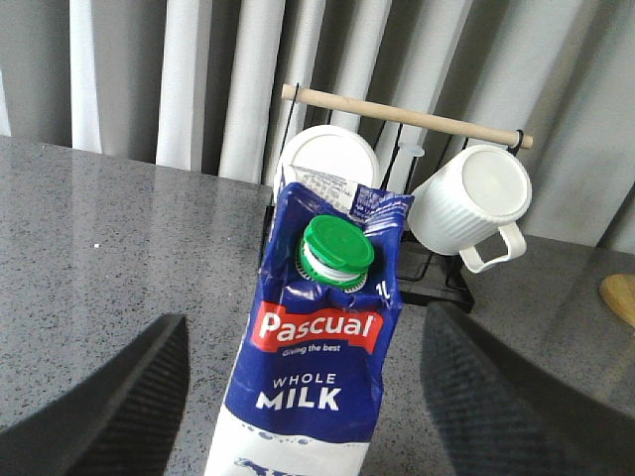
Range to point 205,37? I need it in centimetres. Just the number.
57.1
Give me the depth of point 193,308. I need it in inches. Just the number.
16.7
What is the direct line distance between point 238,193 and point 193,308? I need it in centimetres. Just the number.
22.7
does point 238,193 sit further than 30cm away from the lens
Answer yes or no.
Yes.
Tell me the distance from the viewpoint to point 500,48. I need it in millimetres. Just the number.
601
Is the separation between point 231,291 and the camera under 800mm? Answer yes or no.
Yes.
